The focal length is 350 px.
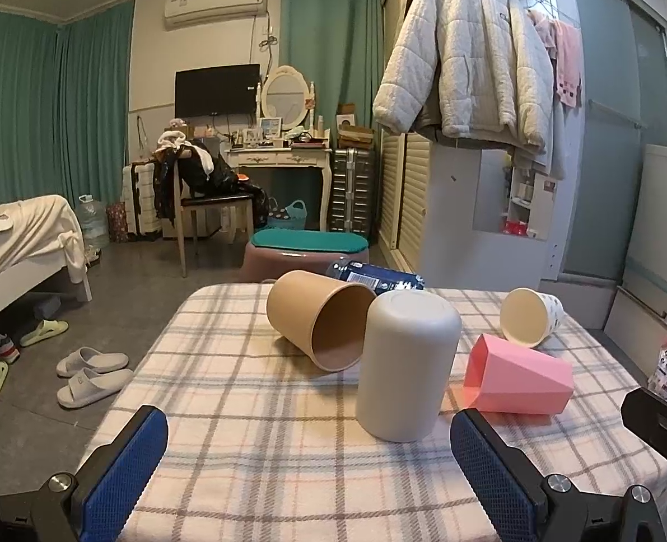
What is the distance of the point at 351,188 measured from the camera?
236.7 cm

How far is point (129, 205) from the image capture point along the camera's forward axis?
8.067ft

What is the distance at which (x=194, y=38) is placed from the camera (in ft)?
7.620

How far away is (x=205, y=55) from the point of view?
2.380m

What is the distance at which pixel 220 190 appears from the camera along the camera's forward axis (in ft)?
5.908

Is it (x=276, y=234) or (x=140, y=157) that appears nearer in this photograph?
(x=276, y=234)

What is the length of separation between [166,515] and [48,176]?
149.10 inches

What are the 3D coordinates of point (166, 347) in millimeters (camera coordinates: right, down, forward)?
(-180, 80, 335)

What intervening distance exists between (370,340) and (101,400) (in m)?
1.050

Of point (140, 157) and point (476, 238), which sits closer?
point (476, 238)

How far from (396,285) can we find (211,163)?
169.7 cm

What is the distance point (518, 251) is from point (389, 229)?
99.9 centimetres

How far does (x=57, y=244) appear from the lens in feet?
3.950

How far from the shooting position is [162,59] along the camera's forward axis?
7.801 feet

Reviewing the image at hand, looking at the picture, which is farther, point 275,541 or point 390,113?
point 390,113

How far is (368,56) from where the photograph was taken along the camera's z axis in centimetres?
239.5

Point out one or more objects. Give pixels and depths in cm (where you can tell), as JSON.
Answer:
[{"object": "blue snack package", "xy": [377, 279], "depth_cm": 38.5}, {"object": "brown paper cup", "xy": [318, 323]}, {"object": "pink faceted cup", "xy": [517, 377], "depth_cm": 24.4}, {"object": "white cup", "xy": [405, 365], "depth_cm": 21.9}, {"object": "small table", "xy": [265, 466], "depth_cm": 20.8}]

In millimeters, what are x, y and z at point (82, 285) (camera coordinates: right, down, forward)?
(-1280, 36, 1427)
